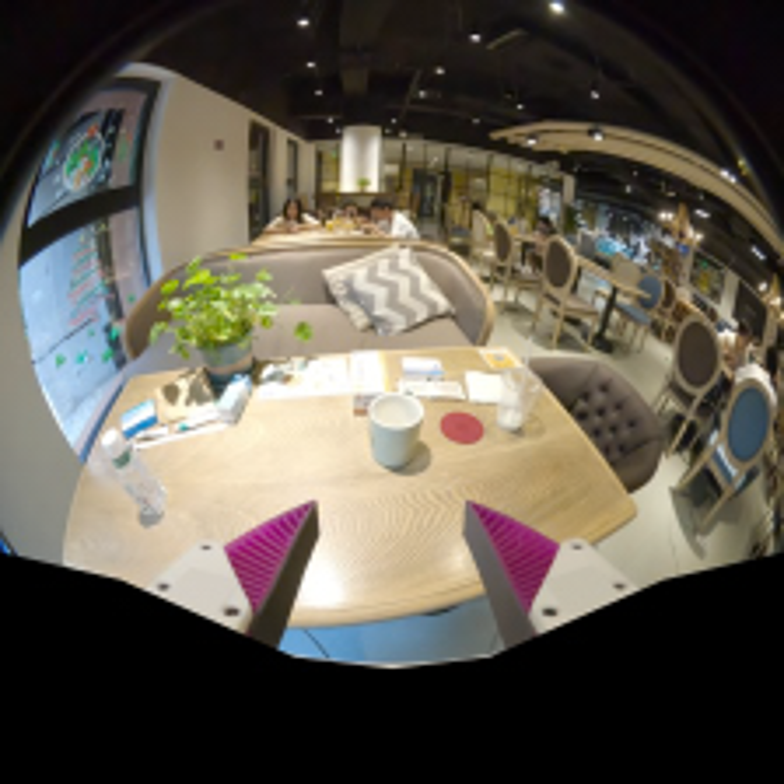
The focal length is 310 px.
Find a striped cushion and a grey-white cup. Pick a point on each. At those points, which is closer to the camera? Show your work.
Striped cushion: at (390, 288), depth ~ 135.8 cm
Grey-white cup: at (397, 428), depth ~ 44.4 cm
Comparison: 44.4 < 135.8
Closer to the camera: grey-white cup
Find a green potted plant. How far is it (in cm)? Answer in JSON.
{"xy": [218, 316], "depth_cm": 53.8}
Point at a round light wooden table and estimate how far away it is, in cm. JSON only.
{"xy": [351, 491], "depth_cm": 46.1}
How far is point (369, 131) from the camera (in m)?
3.67
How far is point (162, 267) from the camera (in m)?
1.39
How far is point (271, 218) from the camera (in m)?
3.84
